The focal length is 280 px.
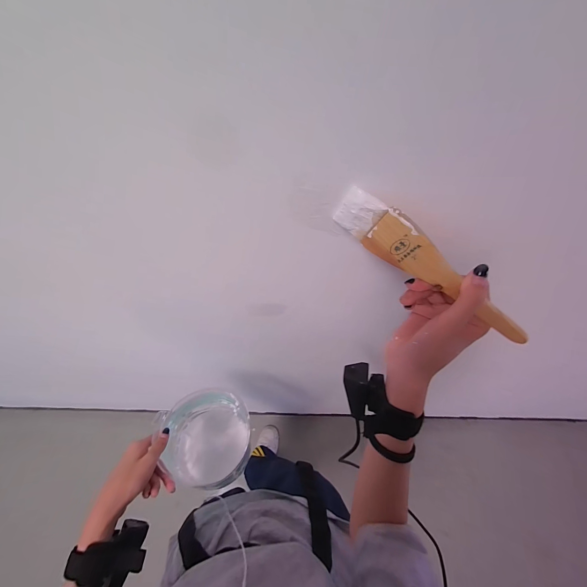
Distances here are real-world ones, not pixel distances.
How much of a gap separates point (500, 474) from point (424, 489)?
1.044ft

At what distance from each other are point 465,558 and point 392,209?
62.16 inches

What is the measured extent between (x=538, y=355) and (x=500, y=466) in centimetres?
58.5

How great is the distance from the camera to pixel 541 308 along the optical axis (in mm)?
1369

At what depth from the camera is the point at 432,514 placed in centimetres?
121.7

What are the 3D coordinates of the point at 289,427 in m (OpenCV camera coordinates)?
(-0.017, 0.645, 1.334)

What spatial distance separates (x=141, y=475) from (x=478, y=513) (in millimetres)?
1414

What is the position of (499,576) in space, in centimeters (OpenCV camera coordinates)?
(79.2, 108.7, 106.5)

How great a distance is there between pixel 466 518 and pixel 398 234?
4.953ft

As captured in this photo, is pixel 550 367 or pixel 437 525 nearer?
pixel 437 525

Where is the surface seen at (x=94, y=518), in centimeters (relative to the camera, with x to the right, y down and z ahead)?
(-24.3, 27.4, 33.8)

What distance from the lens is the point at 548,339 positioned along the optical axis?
1.399m

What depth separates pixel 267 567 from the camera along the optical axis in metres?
0.320

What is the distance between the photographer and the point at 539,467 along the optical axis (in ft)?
3.718

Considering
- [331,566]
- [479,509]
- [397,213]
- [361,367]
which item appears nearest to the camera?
[397,213]

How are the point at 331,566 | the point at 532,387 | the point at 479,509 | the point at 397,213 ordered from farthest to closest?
1. the point at 532,387
2. the point at 479,509
3. the point at 331,566
4. the point at 397,213

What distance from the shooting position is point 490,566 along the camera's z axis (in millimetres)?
1083

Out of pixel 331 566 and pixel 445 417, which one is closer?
pixel 331 566

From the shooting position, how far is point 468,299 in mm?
232

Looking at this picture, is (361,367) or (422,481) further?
(422,481)

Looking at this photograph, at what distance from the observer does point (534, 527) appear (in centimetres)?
106.1

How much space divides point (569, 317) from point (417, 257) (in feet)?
6.007

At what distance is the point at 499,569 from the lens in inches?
42.23
